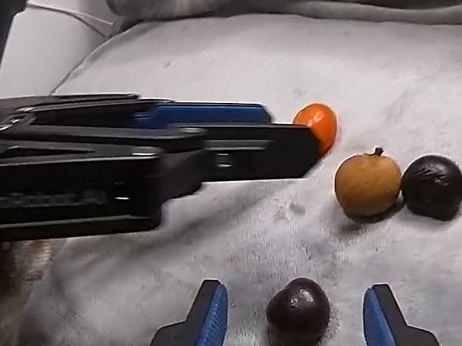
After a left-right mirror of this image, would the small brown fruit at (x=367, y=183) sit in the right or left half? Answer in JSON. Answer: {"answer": "left"}
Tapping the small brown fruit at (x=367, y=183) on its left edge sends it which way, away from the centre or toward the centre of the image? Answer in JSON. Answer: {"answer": "away from the centre"}
